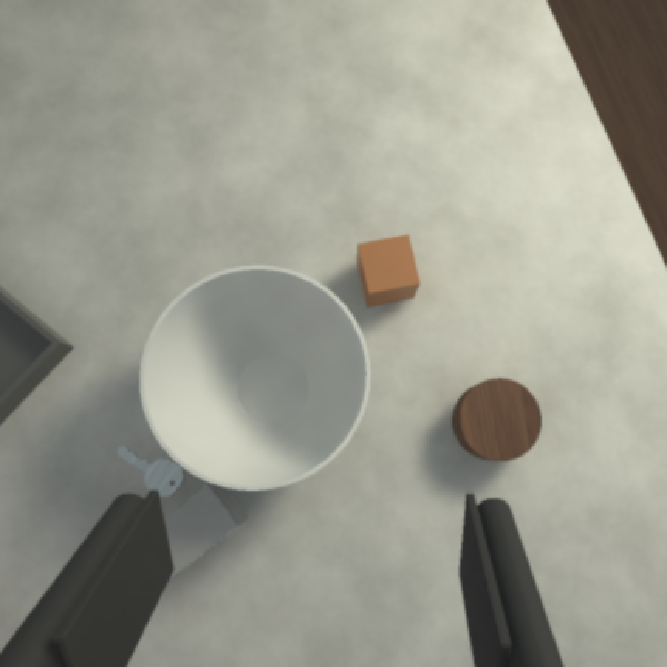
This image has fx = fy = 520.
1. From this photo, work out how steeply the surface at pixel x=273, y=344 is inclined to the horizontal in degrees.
40°
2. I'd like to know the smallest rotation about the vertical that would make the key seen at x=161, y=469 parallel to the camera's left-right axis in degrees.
33°
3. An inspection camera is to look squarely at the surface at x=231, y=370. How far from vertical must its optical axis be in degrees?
40°
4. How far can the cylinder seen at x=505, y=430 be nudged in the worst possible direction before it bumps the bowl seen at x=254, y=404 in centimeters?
7.6 cm
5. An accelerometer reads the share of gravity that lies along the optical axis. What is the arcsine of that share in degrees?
77°
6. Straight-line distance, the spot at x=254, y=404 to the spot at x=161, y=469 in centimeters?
8.1 cm
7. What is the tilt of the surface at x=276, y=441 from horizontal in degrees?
45°
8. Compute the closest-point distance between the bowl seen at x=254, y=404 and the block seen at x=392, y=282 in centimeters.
3.2 cm
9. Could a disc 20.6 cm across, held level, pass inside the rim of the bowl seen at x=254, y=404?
no
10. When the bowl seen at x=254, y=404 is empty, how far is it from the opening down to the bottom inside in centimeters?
7.4 cm
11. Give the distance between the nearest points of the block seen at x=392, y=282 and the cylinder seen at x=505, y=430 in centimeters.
8.4 cm
